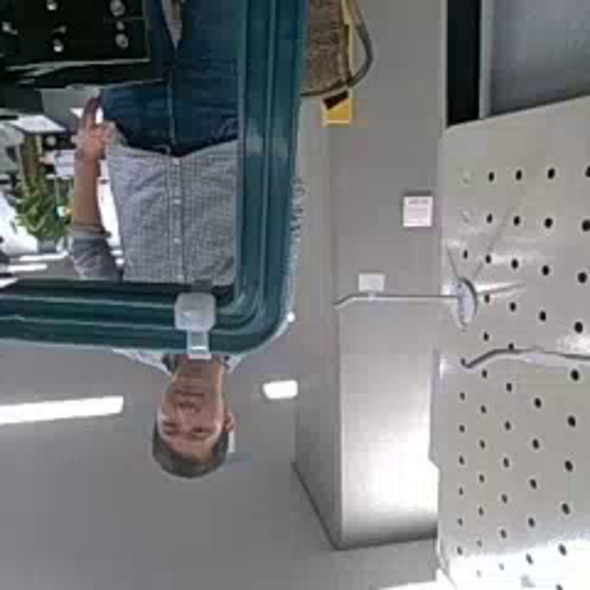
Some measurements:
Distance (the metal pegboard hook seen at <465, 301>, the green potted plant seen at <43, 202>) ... 7.646 meters.
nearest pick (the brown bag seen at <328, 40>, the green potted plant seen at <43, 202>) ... The brown bag.
